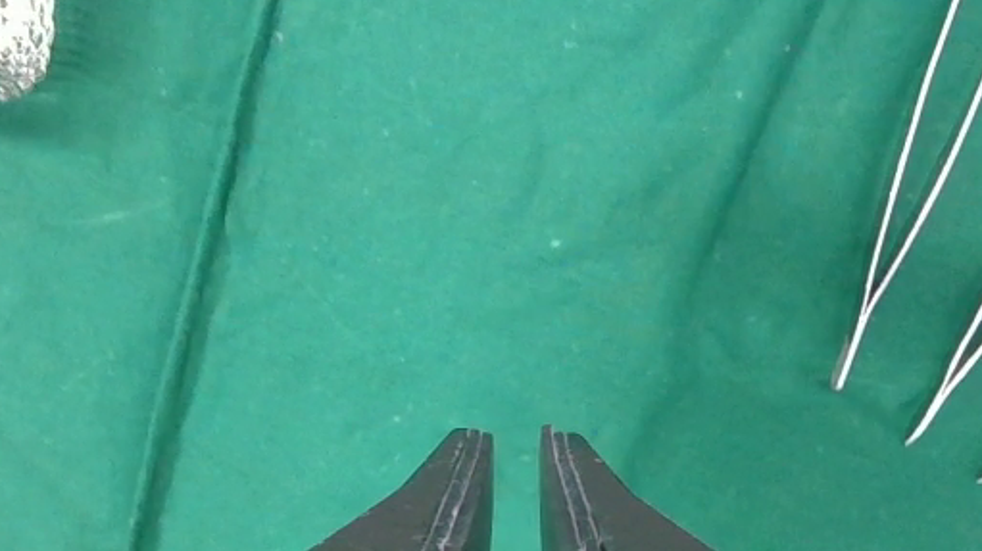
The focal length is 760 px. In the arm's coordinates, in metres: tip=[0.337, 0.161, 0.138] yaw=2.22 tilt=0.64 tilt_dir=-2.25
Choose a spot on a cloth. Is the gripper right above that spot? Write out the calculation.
Cloth: pixel (377, 169)
Where the gripper would land: (570, 303)
Offset right in the picture ≈ -0.071 m
Offset up in the picture ≈ 0.047 m
Picture right, in the arm's axes = (cos(yaw), sin(yaw)) = (cos(2.22), sin(2.22)) = (-0.605, 0.797)
Picture up, in the arm's axes = (-sin(yaw), cos(yaw)) = (-0.797, -0.605)
Move = offset right × picture right + offset up × picture up = -0.071 × (-0.605, 0.797) + 0.047 × (-0.797, -0.605) = (0.005, -0.085) m
New position = tip + move = (0.337, 0.161) + (0.005, -0.085) = (0.342, 0.076) m
Distance to move = √(0.005² + (-0.085)²) = 0.085 m
Lined up (within 0.02 m)? 0.085 ≥ 0.02, so no
